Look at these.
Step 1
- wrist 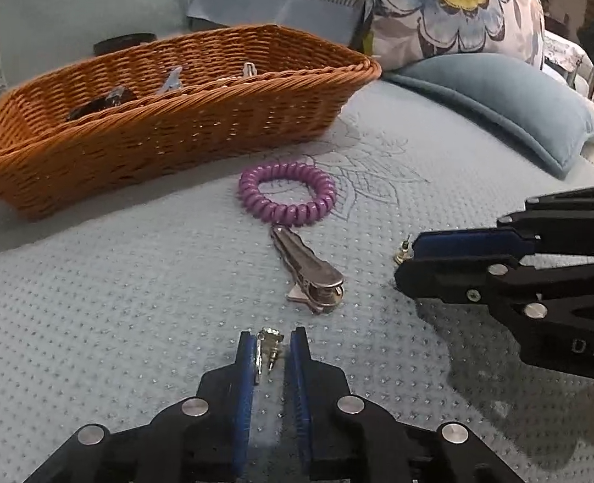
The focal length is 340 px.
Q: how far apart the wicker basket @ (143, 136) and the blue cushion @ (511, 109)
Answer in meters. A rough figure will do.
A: 0.40 m
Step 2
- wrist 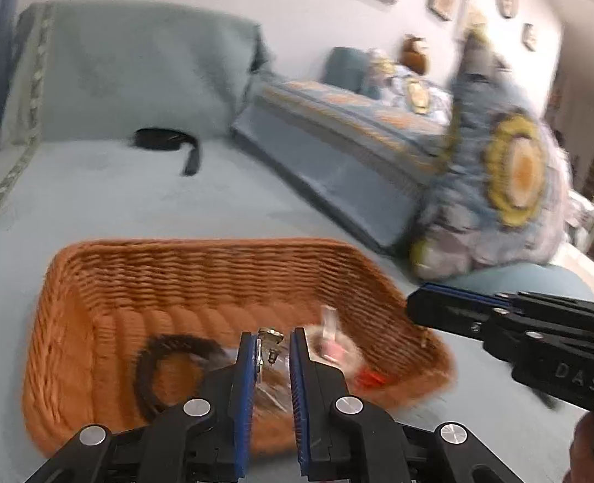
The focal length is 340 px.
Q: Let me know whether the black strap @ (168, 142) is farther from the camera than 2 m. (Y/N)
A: N
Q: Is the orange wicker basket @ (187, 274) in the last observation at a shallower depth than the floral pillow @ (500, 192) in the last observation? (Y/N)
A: Y
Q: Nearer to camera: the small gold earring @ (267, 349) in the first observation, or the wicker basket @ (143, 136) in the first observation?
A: the small gold earring
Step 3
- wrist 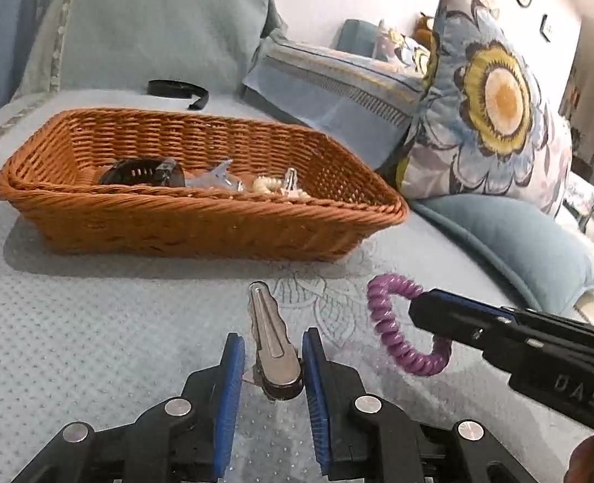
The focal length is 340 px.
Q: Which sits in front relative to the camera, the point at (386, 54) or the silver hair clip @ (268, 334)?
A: the silver hair clip @ (268, 334)
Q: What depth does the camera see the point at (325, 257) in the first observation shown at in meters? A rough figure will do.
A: 0.16 m
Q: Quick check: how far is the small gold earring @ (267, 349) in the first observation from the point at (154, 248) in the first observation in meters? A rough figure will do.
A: 0.08 m
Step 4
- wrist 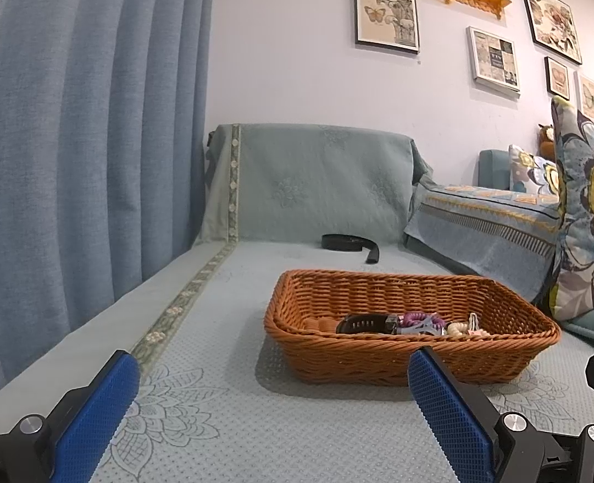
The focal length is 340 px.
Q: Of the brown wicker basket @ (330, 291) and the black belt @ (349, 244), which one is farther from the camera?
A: the black belt
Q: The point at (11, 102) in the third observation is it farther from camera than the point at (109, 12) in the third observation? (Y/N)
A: N
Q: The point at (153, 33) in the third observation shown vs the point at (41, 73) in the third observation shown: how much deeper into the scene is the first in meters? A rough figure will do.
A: 0.14 m
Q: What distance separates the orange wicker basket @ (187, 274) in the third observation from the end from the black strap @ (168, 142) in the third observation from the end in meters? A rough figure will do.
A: 0.68 m
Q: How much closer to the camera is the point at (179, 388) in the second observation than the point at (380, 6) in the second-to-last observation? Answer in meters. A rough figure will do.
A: 1.11 m
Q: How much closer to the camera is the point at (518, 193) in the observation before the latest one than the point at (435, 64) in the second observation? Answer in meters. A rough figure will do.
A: 1.12 m
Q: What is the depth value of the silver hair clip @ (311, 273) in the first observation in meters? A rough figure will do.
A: 0.15 m
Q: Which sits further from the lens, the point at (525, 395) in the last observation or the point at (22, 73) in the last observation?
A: the point at (22, 73) in the last observation
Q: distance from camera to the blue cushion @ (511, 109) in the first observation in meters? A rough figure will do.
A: 0.34 m
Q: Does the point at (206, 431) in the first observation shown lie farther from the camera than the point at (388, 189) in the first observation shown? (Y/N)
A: N
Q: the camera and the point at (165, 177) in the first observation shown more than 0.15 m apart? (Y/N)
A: Y
